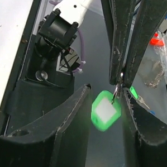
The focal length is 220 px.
Q1. Of the spot at pixel <22, 22> and the spot at pixel <124, 14>, is the latter farther from the camera?
A1. nope

Q2. Of the spot at pixel <151, 83> and the spot at pixel <48, 50>, is the latter farther from the camera?
A2. nope

Q3. Of the spot at pixel <16, 18> and the spot at pixel <101, 38>, is the latter farther from the camera?
A3. yep

Q4. I want to know how far the spot at pixel <66, 137> is from the camera.
A4. 0.077 m

